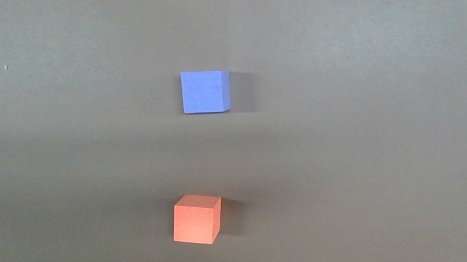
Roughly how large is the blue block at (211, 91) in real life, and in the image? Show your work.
Actual size: about 6.9 cm
Opposite edges: (182, 92), (229, 91)
Size in the image = sqrt((229 - 182)^2 + (92 - 91)^2) = 47 px
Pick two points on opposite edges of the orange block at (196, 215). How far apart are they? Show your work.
Actual size: about 7.8 cm
Opposite edges: (195, 242), (198, 195)
Size in the image = sqrt((198 - 195)^2 + (242 - 195)^2) = 47 px
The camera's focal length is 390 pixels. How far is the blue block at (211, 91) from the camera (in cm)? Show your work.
Depth = focal length * actual size / size in the image = 390 * 6.9 / 47 = 57.3 cm
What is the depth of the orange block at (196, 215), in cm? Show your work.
Depth = focal length * actual size / size in the image = 390 * 7.8 / 47 = 64.7 cm
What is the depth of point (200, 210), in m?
0.60
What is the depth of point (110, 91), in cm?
63.0
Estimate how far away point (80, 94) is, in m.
0.63
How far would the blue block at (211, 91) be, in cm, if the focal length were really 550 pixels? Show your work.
Depth = focal length * actual size / size in the image = 550 * 6.9 / 47 = 80.7 cm
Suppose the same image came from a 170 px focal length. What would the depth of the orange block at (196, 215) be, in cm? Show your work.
Depth = focal length * actual size / size in the image = 170 * 7.8 / 47 = 28.2 cm
